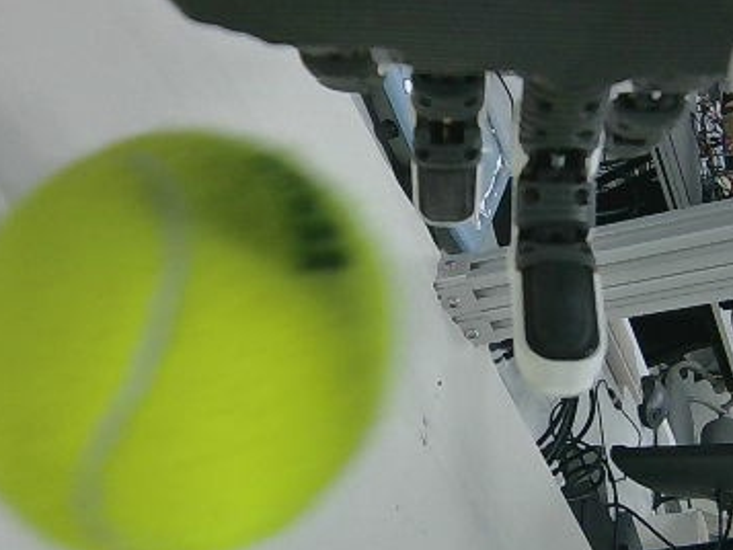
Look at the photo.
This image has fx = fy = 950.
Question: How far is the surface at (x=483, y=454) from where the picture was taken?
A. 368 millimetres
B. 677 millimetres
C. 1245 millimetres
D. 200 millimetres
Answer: B

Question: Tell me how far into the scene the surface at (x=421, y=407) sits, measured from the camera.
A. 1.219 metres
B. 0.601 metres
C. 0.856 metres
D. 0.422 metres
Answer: B

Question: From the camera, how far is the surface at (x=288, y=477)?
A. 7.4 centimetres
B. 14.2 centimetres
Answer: B

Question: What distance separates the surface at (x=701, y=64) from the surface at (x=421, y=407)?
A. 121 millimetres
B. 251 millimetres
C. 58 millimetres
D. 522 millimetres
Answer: D

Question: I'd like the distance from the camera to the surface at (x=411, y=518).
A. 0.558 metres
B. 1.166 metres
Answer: A

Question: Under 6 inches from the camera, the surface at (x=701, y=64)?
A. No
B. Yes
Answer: B

